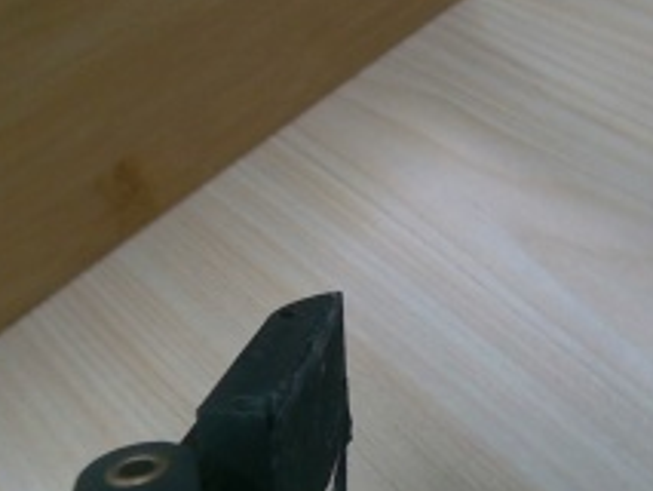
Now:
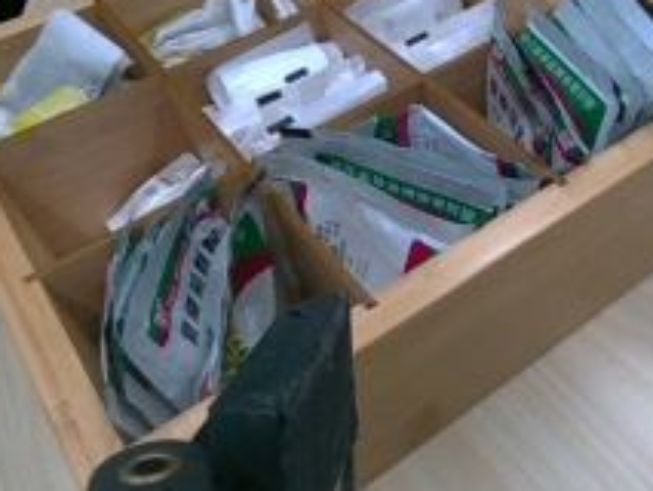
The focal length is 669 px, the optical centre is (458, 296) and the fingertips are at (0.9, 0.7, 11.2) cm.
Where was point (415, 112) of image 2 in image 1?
out of view
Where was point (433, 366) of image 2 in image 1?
[97, 95]
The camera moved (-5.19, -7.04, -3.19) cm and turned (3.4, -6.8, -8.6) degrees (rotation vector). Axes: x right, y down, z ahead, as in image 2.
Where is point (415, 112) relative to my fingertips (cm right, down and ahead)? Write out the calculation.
Same point in image 1: out of view, so can't triangulate
Estimated depth ≈ 22.6 cm
Right of the camera = (x − centre x) × depth ÷ focal length = (415 − 458) × 22.6 ÷ 669 = -1.5 cm
Down from the camera = (y − centre y) × depth ÷ focal length = (112 − 296) × 22.6 ÷ 669 = -6.2 cm
Offset = (right, down, depth) − fingertips = (-1.5, -6.2, 22.6) − (0.9, 0.7, 11.2) = (-2.4, -6.9, 11.4) cm
Between the fingers? no
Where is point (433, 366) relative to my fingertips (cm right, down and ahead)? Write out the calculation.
Same point in image 1: (97, 95)
Lens distortion: small
Corrected for the turn = (97, 95) rotated by (-3.4, 6.8, 8.6) degrees = (227, 104)
Disparity in y = 104 − 366 = -262 px
Pixels from centre = 104 − 296 = -192 px
Depth = (focal length × move down − pixels from centre × move ahead) ÷ disparity = (669 × (-7.04) − (-192) × (-3.19)) ÷ (-262) = (-4709.76 − 612.48) ÷ (-262) = -5322.24 ÷ (-262) = 20.3 cm
Right of the camera = (x − centre x) × depth ÷ focal length = (433 − 458) × 20.3 ÷ 669 = -0.8 cm
Down from the camera = (y − centre y) × depth ÷ focal length = (366 − 296) × 20.3 ÷ 669 = 2.1 cm
Offset = (right, down, depth) − fingertips = (-0.8, 2.1, 20.3) − (0.9, 0.7, 11.2) = (-1.7, 1.4, 9.1) cm
Between the fingers? no
